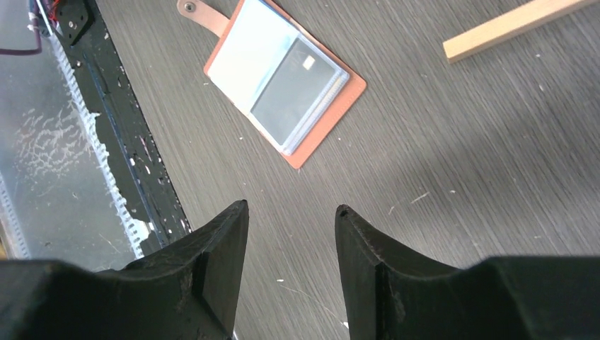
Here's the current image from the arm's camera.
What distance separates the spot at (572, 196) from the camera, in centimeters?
approx. 20.4 cm
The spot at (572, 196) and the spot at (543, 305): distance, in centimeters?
approx. 23.6 cm
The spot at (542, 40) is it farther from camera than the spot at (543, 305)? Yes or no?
yes
